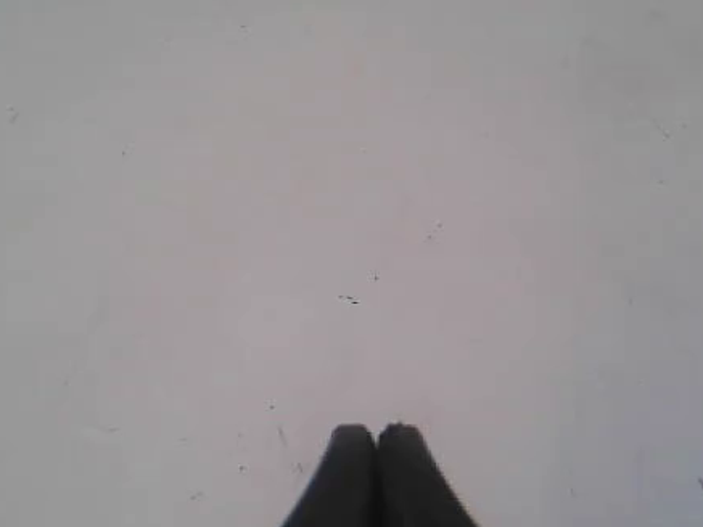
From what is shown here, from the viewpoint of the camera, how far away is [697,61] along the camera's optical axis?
0.435 metres

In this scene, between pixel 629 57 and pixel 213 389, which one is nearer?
pixel 213 389

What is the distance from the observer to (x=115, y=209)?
0.381 m

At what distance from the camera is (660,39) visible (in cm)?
45.8

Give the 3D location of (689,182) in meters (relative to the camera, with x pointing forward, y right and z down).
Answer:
(0.357, 0.152, -0.037)

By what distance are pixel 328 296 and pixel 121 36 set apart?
0.295 m

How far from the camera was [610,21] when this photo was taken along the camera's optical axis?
478 mm

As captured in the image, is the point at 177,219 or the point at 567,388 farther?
the point at 177,219

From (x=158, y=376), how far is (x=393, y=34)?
286 millimetres

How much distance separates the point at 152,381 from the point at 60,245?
0.103 metres

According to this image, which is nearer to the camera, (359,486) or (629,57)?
(359,486)

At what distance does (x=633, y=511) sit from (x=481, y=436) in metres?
0.051

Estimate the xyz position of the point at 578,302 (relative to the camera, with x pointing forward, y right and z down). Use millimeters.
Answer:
(306, 88, 15)

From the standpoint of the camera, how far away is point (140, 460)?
0.271 m

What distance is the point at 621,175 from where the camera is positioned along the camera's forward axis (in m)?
0.364

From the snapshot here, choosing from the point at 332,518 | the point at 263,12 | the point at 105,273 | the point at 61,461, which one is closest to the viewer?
the point at 332,518

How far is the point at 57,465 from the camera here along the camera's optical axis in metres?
0.273

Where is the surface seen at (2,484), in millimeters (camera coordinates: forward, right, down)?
(270, -118, 75)

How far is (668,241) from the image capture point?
0.327 m

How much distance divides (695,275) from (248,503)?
0.630 ft

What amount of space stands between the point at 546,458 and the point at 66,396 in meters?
0.174

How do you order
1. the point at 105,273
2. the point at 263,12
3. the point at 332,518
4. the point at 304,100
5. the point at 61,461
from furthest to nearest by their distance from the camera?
the point at 263,12, the point at 304,100, the point at 105,273, the point at 61,461, the point at 332,518

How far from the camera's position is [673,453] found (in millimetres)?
251
